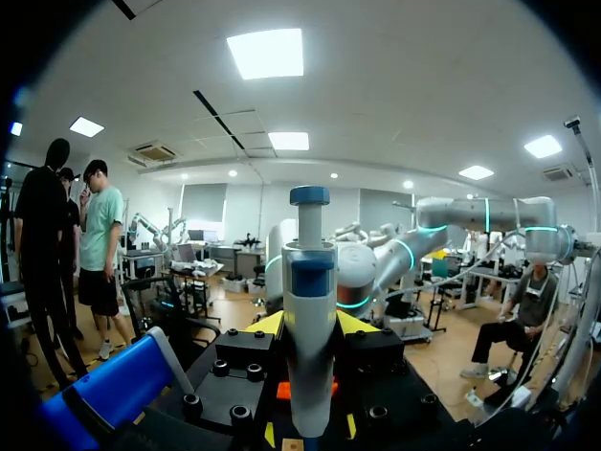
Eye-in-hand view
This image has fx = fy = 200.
Question: Where along the depth axis is point column 462, row 292, counting from the camera?
Answer: around 2.63 metres

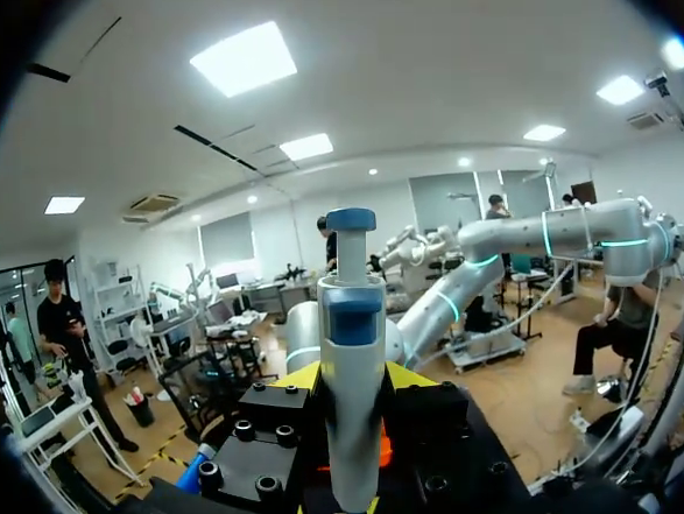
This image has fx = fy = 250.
Question: Where along the depth axis is point column 140, row 277, counting from the camera?
Answer: around 3.58 metres

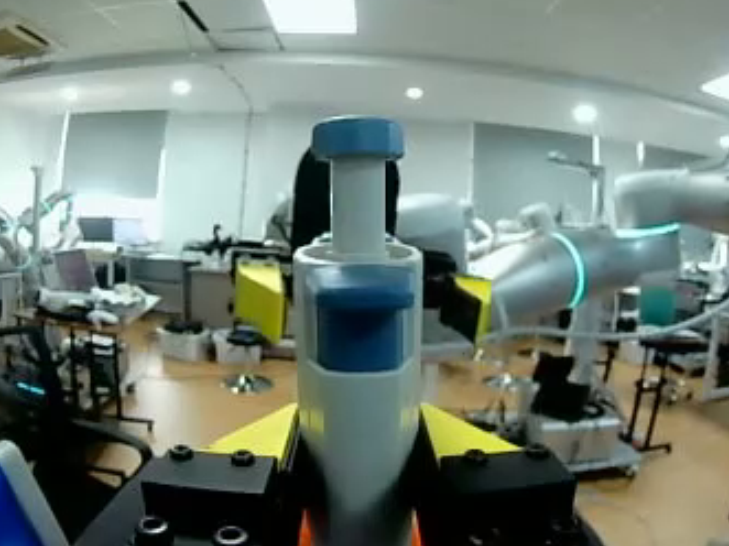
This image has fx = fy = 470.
Question: Where along the depth axis is point column 556, row 91, counting from the camera?
Answer: around 3.80 metres

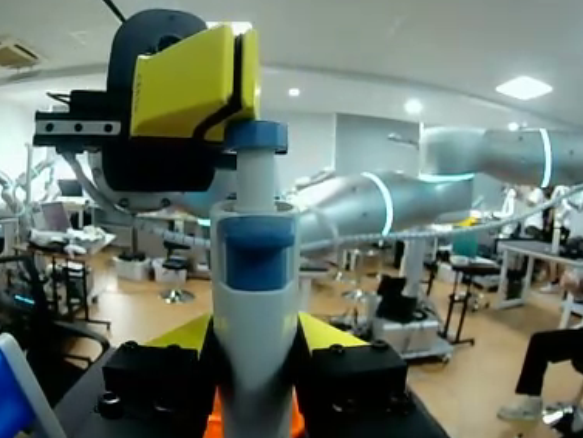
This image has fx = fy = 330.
Question: Where along the depth axis is point column 23, row 307, counting from the camera?
Answer: around 1.88 metres

